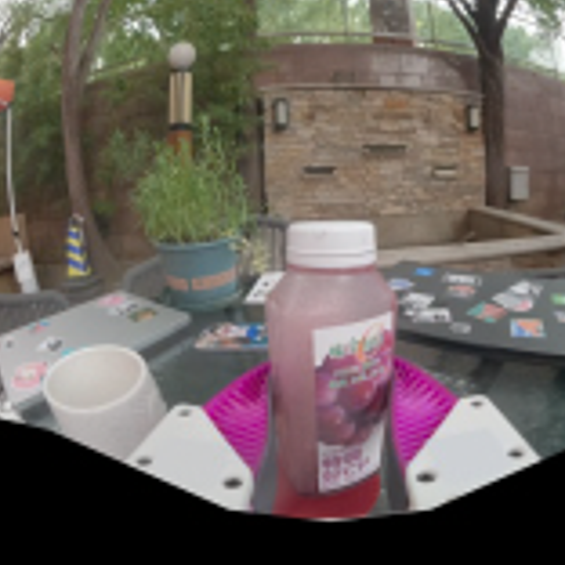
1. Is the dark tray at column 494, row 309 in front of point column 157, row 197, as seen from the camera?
Yes.
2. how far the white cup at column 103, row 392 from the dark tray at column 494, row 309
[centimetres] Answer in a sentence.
They're about 45.1 centimeters apart.
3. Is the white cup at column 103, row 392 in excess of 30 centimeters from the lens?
No.
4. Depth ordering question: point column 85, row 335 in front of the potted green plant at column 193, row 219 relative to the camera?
Yes.
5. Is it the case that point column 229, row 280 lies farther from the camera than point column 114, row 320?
Yes.
